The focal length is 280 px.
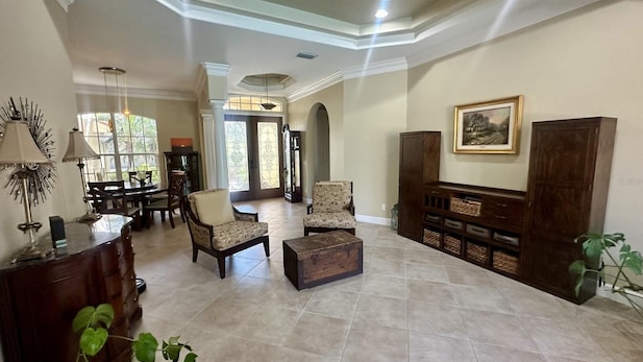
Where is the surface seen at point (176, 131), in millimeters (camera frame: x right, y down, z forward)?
(-3717, -1258, 7110)

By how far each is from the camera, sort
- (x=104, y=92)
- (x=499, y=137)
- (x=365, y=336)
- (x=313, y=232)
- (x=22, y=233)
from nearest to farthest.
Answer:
1. (x=22, y=233)
2. (x=365, y=336)
3. (x=499, y=137)
4. (x=313, y=232)
5. (x=104, y=92)

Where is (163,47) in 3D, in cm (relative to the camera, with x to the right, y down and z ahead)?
(-218, -184, 382)

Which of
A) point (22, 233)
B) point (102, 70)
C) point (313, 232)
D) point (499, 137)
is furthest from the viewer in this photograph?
point (102, 70)

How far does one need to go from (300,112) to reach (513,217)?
540 centimetres

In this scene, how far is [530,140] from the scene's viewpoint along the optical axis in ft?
9.92

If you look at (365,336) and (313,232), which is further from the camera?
(313,232)

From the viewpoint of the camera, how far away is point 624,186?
259 centimetres

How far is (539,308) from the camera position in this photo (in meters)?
2.57

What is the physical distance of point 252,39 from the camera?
3.61 m

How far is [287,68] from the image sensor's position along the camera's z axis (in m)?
5.07

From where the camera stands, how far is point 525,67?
10.6 feet

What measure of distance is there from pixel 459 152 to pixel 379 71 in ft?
6.59

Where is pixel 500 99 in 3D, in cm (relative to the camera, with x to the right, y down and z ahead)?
(222, -101, 346)

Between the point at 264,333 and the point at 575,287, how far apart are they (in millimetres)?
2854

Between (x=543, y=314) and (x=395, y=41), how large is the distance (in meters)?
3.68

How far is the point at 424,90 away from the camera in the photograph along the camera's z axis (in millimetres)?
4481

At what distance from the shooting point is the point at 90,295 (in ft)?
5.57

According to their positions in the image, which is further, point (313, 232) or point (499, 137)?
point (313, 232)

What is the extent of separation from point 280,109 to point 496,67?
553 centimetres

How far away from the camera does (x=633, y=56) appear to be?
2467 mm

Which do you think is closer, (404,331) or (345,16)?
(404,331)

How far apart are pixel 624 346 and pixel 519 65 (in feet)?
9.40
